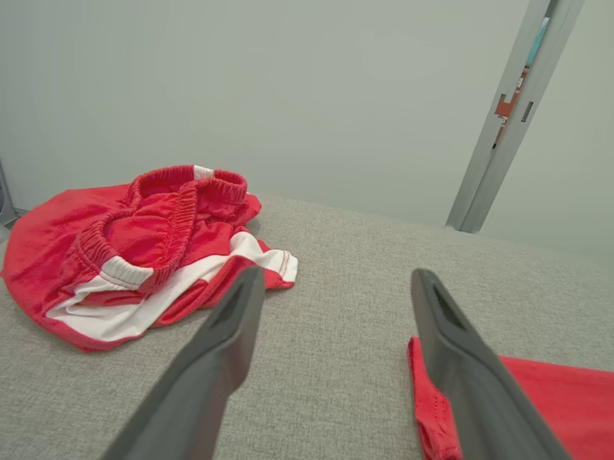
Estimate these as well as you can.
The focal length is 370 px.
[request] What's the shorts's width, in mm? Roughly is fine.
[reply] 184 millimeters
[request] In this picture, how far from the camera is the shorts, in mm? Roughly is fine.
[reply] 240 millimeters
